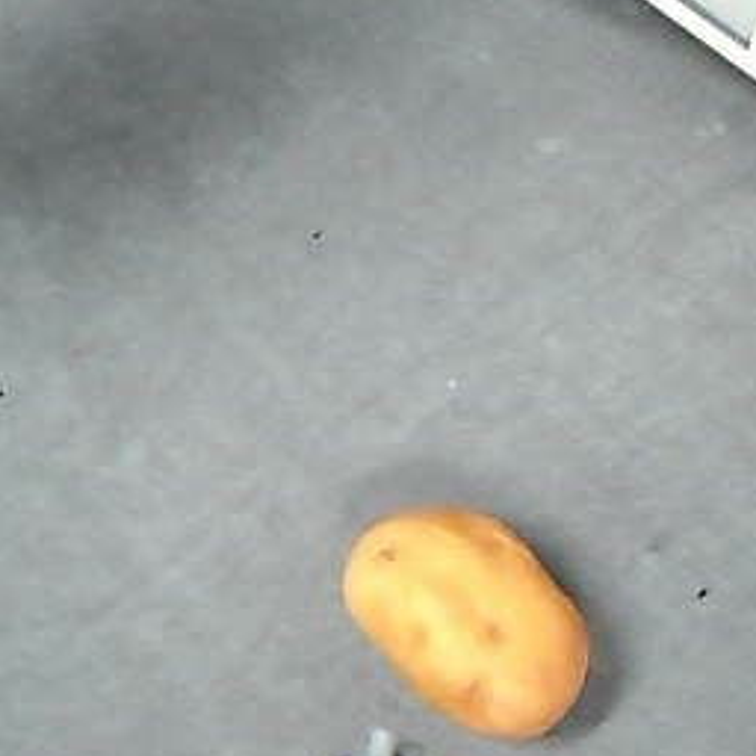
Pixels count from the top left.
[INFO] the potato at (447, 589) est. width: 2.3in.
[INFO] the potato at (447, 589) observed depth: 17.2in.
